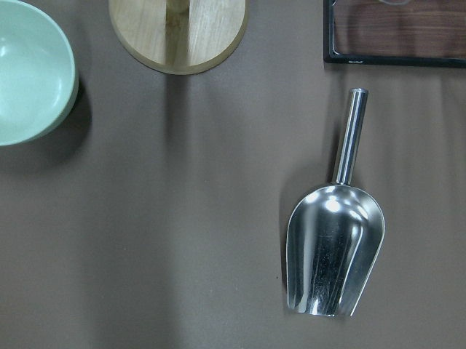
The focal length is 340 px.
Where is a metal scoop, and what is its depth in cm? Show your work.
Pixel: (336, 225)
Endpoints: (311, 192), (384, 221)
Apparent size = sqrt((384 - 311)**2 + (221 - 192)**2) = 79 px
Real size ~ 7.8 cm
Distance from the camera = focal length * real size / apparent size = 340 * 7.8 / 79 = 33.6 cm
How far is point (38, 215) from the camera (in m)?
0.350
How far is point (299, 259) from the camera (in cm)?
34.6
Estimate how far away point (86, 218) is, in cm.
35.3
